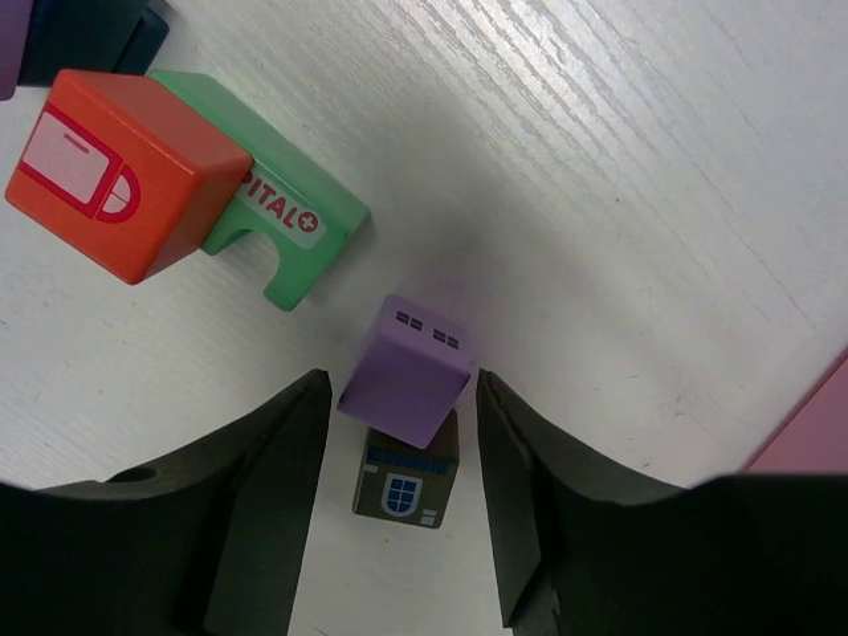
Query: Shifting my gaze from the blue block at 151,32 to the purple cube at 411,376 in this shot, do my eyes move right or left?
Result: right
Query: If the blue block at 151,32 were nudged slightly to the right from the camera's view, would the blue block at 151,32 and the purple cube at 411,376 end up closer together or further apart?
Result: closer together
